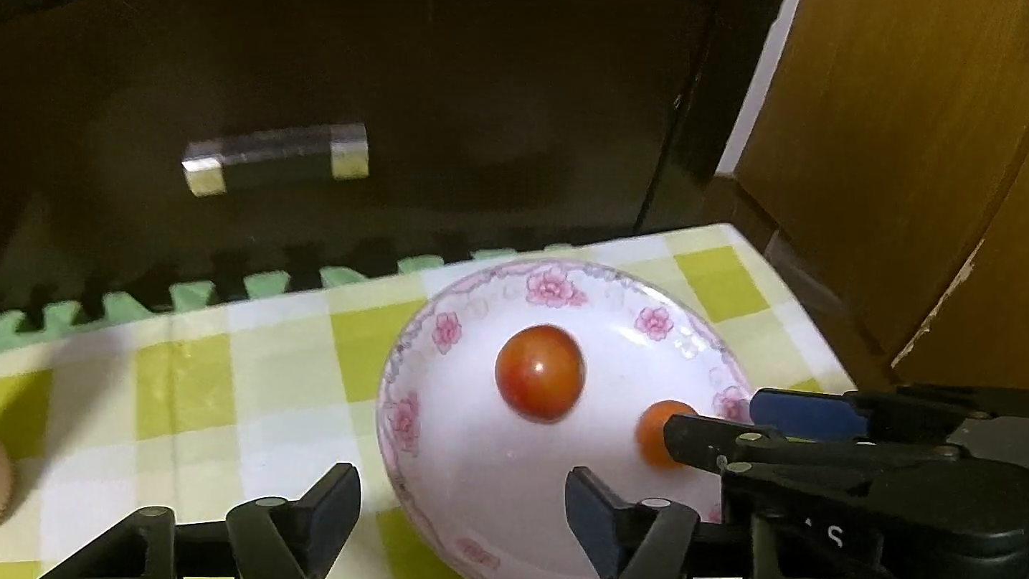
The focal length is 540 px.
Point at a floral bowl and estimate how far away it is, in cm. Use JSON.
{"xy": [477, 476], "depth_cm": 23.2}
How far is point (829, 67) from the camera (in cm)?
57.1
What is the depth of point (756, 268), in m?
0.34
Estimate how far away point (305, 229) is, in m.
0.28
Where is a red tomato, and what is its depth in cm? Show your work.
Location: (541, 375)
Edges: (520, 413), (561, 330)
Apparent span = √((561 − 520)² + (413 − 330)²) = 93 px
True span ≈ 4.3 cm
Distance from the camera = focal length × true span / apparent span = 540 × 4.3 / 93 = 25.0 cm
